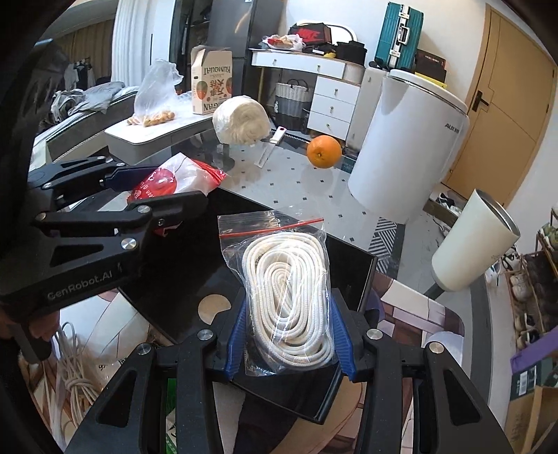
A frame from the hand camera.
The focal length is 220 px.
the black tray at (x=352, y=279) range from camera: 6.5 inches
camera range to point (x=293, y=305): 4.5 inches
